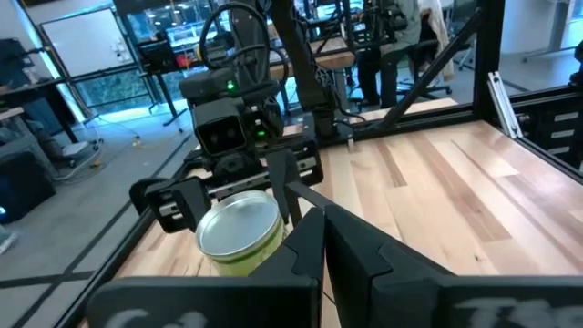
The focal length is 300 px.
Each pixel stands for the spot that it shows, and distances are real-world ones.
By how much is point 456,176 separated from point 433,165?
0.053 meters

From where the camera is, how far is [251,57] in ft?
1.411

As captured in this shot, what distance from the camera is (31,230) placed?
2478 millimetres

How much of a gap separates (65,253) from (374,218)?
8.063 ft

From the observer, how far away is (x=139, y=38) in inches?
175.25

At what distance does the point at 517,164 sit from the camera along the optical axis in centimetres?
50.7

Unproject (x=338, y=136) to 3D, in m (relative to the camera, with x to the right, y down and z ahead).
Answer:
(0.107, -0.075, 0.719)

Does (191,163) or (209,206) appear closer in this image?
(209,206)

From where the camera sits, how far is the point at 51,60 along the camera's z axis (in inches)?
169.24

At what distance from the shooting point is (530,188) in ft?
1.470

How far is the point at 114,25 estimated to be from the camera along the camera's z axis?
4.419 meters

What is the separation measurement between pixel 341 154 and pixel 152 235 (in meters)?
0.422

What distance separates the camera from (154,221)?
1.929 ft

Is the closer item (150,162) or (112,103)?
(150,162)

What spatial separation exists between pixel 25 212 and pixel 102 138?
6.583 ft

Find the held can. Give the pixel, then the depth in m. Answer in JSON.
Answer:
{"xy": [241, 233], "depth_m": 0.219}

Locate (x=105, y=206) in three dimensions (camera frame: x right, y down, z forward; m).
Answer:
(-1.683, 0.350, 2.604)

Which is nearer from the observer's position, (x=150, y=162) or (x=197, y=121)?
(x=197, y=121)
